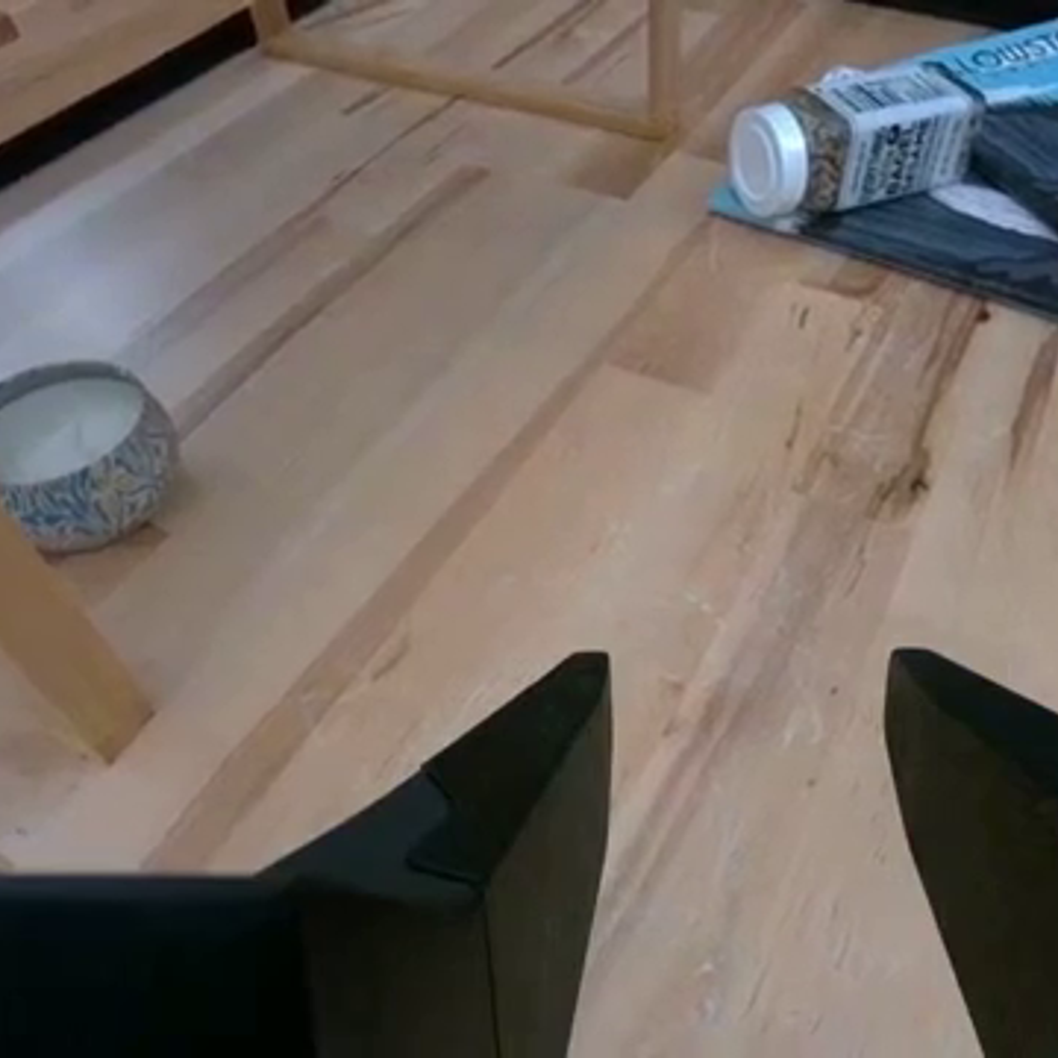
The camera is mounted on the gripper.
To pick up the white-capped jar at x=862, y=142, how wide is it across?
A. 2.3 in B. 1.2 in C. 0.6 in
A. 2.3 in
the depth at the white-capped jar at x=862, y=142?
A. 9.6 in B. 15.5 in C. 25.1 in
B. 15.5 in
How much length does the white-capped jar at x=862, y=142 have?
A. 7.9 in B. 4.3 in
B. 4.3 in
